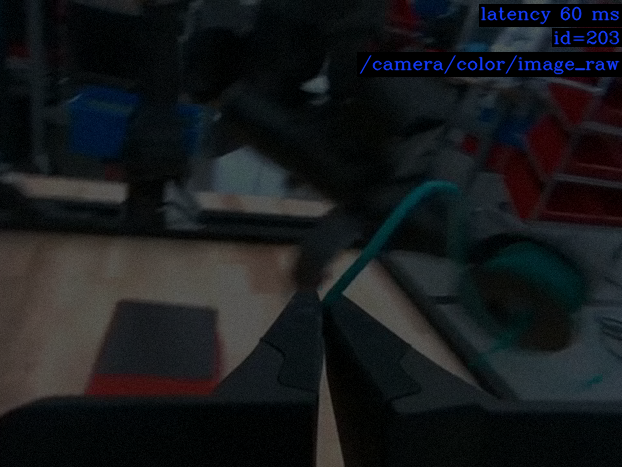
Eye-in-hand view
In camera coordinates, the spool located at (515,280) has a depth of 0.23 m.
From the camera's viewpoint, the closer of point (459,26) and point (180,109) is point (180,109).
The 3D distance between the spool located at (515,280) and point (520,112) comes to 3.27 m.
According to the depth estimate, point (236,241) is 0.64 m from the camera.
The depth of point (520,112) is 3.07 m.
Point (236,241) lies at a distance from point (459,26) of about 4.38 m.
